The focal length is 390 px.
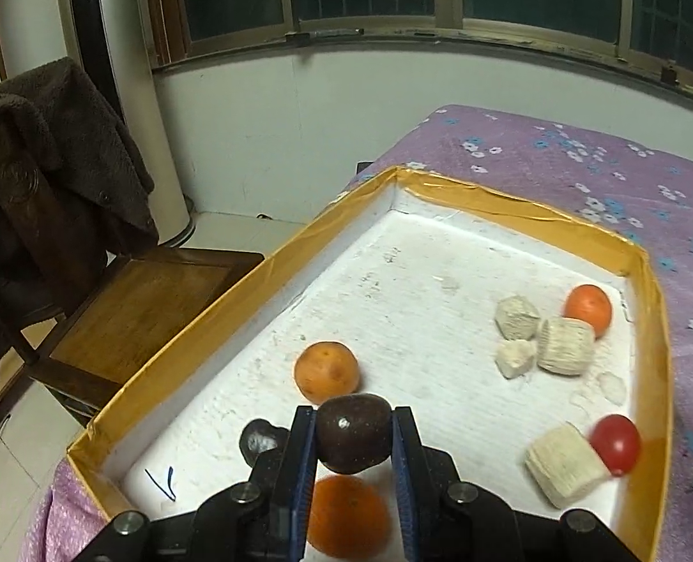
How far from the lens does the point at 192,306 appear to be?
68.5 cm

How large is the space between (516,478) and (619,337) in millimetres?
132

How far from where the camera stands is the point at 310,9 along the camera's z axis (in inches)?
52.47

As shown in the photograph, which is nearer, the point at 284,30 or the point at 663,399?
the point at 663,399

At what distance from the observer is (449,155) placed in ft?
1.477

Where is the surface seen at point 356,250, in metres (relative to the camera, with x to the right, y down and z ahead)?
(0.007, -0.022, 0.284)

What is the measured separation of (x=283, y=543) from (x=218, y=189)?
196.5 cm

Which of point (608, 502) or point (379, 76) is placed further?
point (379, 76)

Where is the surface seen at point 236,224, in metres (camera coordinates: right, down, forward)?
(-0.539, -0.280, 1.867)

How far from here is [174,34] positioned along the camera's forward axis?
1436 millimetres

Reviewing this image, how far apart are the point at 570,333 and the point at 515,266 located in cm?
9.5

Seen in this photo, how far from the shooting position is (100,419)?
5.25 inches

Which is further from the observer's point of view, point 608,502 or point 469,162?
point 469,162

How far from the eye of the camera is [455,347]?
0.213m

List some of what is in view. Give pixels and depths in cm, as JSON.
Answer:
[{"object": "dark fruit", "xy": [352, 441], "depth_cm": 10.0}]

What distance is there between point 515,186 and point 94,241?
825 mm

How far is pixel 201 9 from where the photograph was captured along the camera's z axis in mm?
1404

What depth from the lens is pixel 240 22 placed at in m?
1.388
